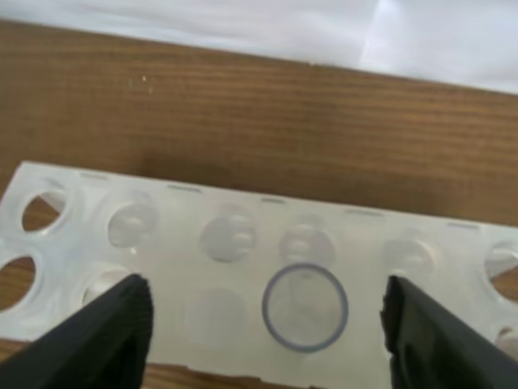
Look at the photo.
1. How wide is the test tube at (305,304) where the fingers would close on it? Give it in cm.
Somewhere near 2.6 cm.
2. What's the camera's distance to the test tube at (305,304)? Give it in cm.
11.6 cm or so.
